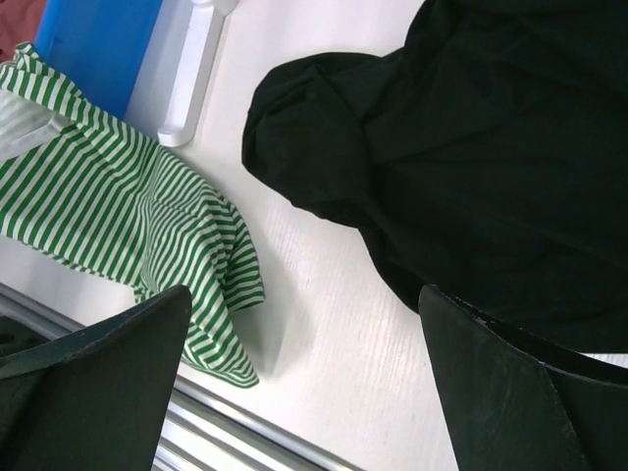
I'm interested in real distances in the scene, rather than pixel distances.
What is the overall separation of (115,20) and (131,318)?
0.449 metres

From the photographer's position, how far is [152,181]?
421mm

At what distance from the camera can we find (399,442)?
0.316 meters

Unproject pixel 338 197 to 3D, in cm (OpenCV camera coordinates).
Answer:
(2.0, -3.4, 31.7)

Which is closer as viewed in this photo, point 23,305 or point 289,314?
point 289,314

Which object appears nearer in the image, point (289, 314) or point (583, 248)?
point (583, 248)

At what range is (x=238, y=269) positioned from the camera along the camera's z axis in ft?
1.232

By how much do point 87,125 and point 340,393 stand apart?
0.355m

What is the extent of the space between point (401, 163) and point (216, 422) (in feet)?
1.013

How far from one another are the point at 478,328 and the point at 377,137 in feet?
0.777

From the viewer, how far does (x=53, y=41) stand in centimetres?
36.3

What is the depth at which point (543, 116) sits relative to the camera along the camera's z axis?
0.256m

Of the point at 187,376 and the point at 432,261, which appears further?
the point at 187,376

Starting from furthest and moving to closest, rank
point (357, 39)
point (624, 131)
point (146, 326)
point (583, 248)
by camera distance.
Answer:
point (357, 39), point (583, 248), point (624, 131), point (146, 326)

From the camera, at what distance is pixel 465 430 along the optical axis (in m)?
0.106

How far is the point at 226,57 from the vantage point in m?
0.427

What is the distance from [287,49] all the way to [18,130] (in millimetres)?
271

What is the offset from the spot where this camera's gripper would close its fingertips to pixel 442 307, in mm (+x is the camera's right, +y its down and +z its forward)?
(45, 2, -24)

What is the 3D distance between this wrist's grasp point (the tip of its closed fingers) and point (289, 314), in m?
0.224

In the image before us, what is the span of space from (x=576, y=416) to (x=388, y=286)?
0.835 feet

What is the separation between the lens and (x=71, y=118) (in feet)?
1.209

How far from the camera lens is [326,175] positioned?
0.321 metres

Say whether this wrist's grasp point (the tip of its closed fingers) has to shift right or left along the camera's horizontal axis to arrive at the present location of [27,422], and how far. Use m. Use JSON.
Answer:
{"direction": "left", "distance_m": 0.044}

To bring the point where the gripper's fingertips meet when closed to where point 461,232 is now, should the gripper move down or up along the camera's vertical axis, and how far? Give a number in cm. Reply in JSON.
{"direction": "up", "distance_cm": 2.5}

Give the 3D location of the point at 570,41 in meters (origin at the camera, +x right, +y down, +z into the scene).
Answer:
(0.147, -0.113, 0.218)

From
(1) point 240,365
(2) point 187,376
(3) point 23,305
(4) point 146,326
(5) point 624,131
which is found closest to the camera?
(4) point 146,326

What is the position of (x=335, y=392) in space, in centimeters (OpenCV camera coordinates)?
(1.9, 13.7, 34.2)
